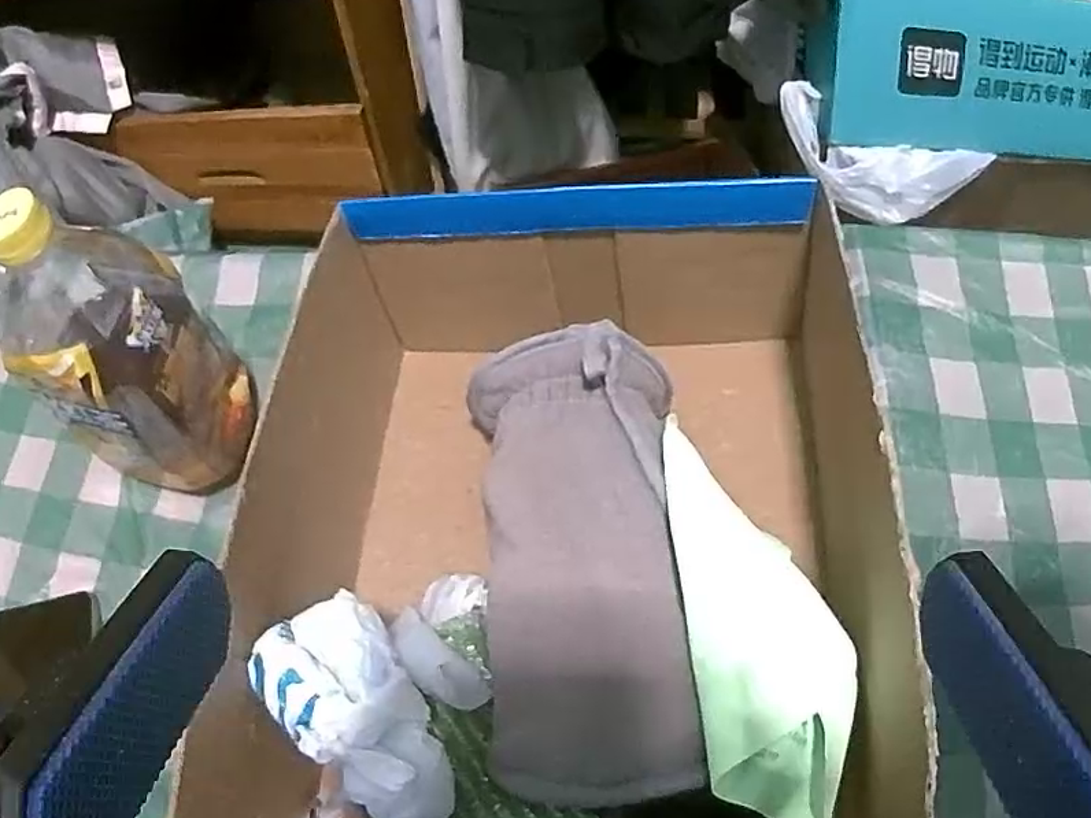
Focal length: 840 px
**Would you say the yellow cap at [15, 221] or the teal carton at [914, 59] is farther from the camera? Answer in JSON.**
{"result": "teal carton"}

**Can you estimate how wide the grey garment at [594, 696] actually is? Use cm. A rough figure will do. Answer in JSON.**
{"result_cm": 7}

**Can you tell how far the grey garment at [594, 696] is from the camera? Use cm. A rough figure will do. Answer in JSON.**
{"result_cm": 27}

